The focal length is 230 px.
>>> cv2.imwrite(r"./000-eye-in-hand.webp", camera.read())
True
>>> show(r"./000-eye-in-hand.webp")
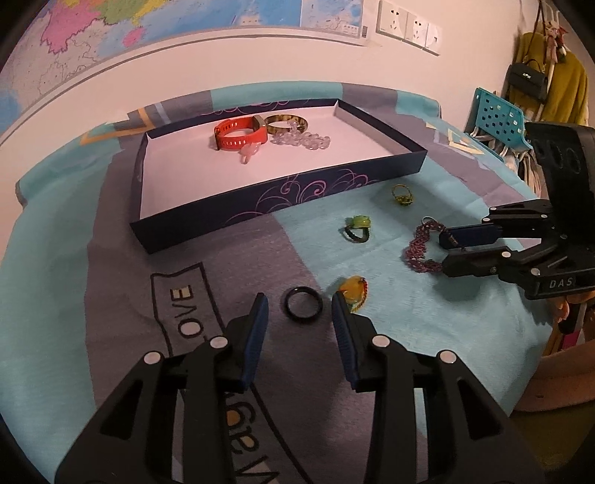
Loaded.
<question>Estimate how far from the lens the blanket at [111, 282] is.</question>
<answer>Roughly 12.3cm</answer>
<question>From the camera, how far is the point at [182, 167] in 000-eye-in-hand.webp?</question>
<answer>Roughly 21.2cm</answer>
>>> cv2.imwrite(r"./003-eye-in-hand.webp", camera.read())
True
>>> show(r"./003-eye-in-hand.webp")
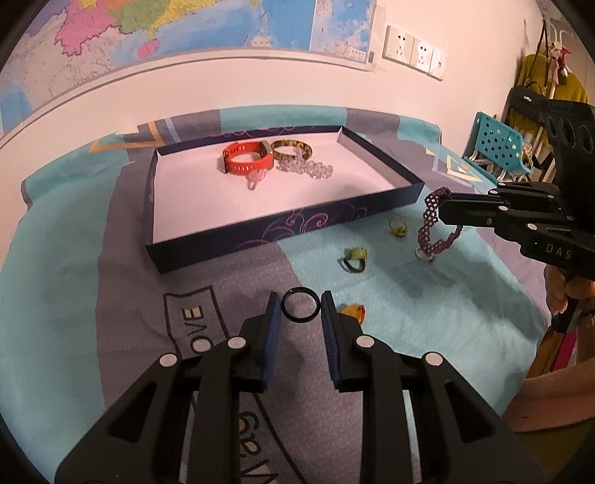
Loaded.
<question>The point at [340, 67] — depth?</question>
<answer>Roughly 35.5cm</answer>
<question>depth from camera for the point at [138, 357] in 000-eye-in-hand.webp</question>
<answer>Roughly 9.6cm</answer>
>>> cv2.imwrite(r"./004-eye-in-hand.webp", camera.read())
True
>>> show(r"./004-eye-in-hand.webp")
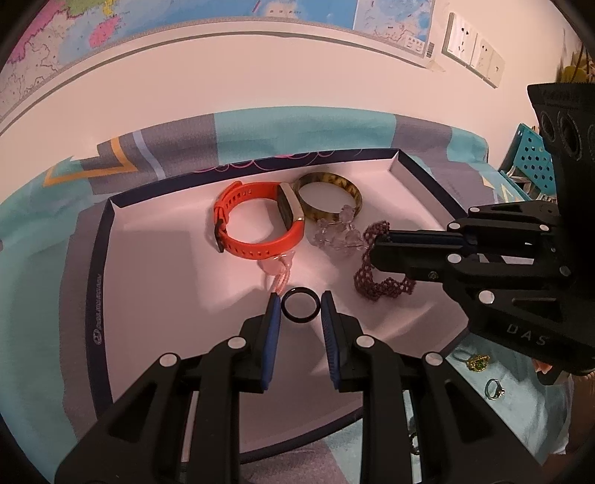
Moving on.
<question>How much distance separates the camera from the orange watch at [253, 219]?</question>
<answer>Roughly 17.6cm</answer>
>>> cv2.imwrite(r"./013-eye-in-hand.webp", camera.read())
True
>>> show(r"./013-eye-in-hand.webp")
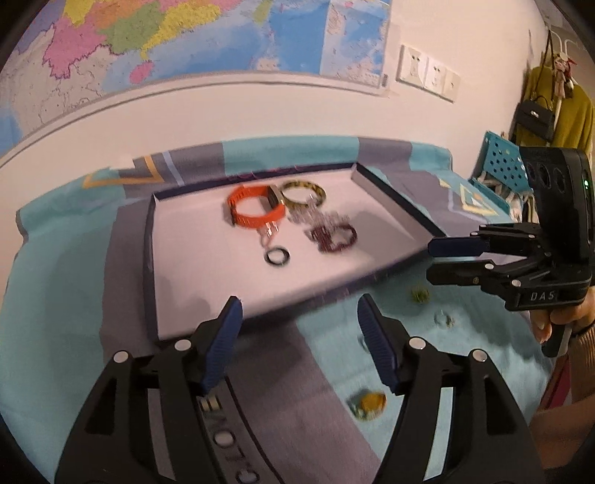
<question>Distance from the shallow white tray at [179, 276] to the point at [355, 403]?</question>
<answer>Roughly 17.9cm</answer>
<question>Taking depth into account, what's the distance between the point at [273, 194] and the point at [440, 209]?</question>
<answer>Roughly 27.6cm</answer>
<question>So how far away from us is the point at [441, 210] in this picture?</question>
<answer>Roughly 32.6cm</answer>
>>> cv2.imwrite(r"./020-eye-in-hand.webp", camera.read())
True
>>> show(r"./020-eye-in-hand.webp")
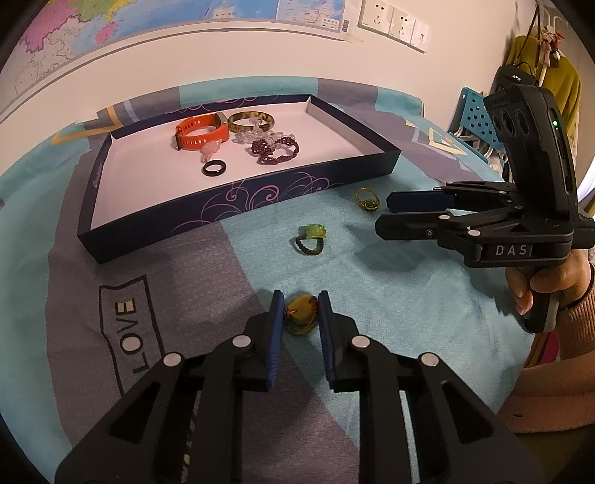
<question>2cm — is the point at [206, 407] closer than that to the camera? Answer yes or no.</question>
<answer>No</answer>
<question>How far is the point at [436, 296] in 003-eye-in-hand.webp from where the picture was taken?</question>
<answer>Roughly 17.0cm</answer>
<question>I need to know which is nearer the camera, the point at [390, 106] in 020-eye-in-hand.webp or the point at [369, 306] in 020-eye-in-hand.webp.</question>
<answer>The point at [369, 306] in 020-eye-in-hand.webp</answer>
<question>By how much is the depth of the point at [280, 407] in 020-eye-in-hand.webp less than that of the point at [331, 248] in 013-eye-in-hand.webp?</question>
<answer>14.0cm</answer>
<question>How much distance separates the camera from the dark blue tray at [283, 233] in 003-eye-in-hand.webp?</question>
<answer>Roughly 19.1cm</answer>
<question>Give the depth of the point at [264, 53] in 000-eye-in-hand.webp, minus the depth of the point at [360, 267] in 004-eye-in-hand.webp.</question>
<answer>13.0cm</answer>
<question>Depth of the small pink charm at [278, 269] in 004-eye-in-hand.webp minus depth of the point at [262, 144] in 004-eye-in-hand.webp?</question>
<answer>Roughly -9.9cm</answer>
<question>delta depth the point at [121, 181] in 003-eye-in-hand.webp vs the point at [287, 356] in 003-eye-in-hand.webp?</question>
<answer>Roughly 10.3cm</answer>
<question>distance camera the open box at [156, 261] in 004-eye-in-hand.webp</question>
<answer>Roughly 14.1cm</answer>
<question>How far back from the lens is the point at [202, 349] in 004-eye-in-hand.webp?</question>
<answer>Roughly 11.1cm</answer>
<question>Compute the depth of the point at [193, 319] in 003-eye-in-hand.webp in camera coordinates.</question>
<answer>Roughly 13.6cm</answer>
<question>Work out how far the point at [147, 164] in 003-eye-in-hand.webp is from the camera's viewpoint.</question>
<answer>Roughly 26.5cm</answer>
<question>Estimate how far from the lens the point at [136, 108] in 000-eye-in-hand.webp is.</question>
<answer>Roughly 25.4cm</answer>
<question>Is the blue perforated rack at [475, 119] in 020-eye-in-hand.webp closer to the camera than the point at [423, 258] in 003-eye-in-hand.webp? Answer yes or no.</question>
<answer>No</answer>
